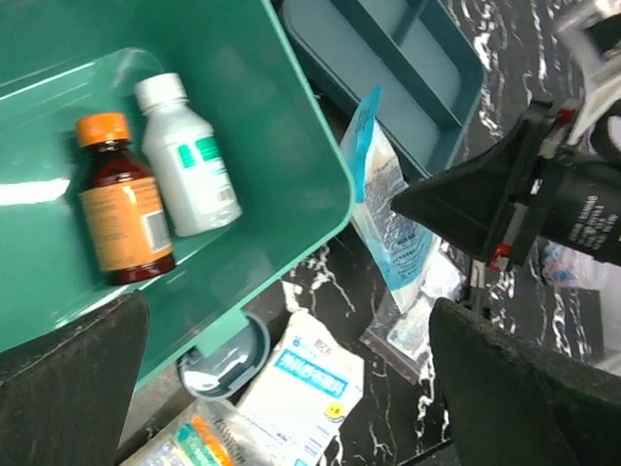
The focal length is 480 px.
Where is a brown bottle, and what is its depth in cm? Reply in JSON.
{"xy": [121, 200], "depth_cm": 27.0}
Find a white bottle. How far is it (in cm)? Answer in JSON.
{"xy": [179, 145], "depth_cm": 29.0}
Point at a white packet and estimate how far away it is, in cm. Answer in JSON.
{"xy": [298, 402], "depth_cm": 37.1}
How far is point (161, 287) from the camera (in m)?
0.312
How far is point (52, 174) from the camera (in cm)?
29.0
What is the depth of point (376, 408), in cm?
44.0
